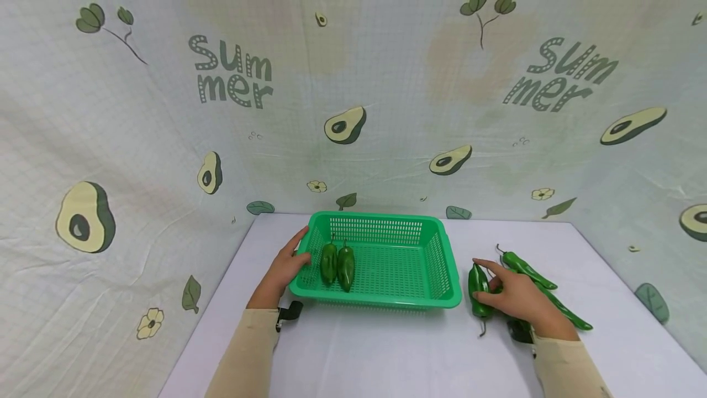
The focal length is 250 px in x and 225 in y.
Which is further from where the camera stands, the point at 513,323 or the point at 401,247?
the point at 401,247

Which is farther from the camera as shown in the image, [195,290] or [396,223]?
[396,223]

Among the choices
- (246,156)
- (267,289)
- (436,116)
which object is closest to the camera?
(267,289)

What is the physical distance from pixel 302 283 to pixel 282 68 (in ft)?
1.57

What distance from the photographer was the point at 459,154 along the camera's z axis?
606 millimetres

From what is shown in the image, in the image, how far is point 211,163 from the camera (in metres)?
0.58

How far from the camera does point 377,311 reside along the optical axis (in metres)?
0.57

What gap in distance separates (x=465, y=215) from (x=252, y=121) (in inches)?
26.54

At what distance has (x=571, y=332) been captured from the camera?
422mm

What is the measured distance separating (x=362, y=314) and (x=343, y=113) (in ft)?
1.60

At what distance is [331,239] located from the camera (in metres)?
0.73

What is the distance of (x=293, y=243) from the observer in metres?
0.59

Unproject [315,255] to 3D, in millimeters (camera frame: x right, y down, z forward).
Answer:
(-95, 160, 643)

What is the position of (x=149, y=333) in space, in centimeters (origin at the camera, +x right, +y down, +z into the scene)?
(-34.4, 25.2, 42.8)

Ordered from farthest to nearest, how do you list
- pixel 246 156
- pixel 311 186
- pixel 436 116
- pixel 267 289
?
pixel 311 186, pixel 246 156, pixel 436 116, pixel 267 289

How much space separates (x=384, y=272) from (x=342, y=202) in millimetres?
265

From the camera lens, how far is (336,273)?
0.63 metres

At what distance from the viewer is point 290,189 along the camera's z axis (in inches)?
29.20

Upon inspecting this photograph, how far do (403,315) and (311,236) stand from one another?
0.963ft

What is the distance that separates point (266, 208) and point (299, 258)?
35.2 centimetres

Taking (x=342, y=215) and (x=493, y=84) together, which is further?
(x=342, y=215)

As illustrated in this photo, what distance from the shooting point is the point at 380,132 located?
0.57m

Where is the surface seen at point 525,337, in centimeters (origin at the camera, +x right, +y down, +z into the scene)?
(31.2, 27.6, 45.5)
